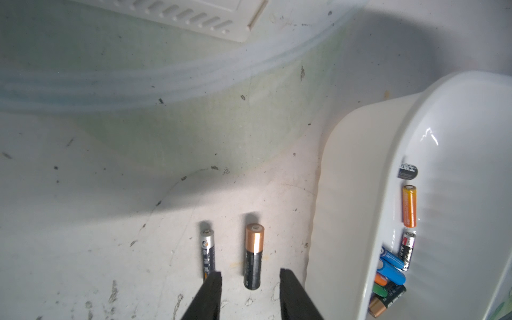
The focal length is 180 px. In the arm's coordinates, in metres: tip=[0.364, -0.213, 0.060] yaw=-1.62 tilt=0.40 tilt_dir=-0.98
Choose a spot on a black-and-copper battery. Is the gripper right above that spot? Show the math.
Black-and-copper battery: pixel (255, 230)
Where the gripper would land: (231, 226)
Offset right in the picture ≈ 0.016 m
Offset up in the picture ≈ -0.001 m
Picture right, in the arm's axes = (cos(yaw), sin(yaw)) = (cos(-1.62), sin(-1.62)) = (-0.049, -0.999)
Picture up, in the arm's axes = (-sin(yaw), cos(yaw)) = (0.999, -0.049)
Move = offset right × picture right + offset up × picture up = 0.016 × (-0.049, -0.999) + (-0.001) × (0.999, -0.049) = (-0.002, -0.016) m
New position = tip + move = (0.364, -0.213) + (-0.002, -0.016) = (0.362, -0.229) m
Distance to move = √((-0.002)² + (-0.016)²) = 0.016 m
Lined up (within 0.02 m)? 0.016 < 0.02, so yes
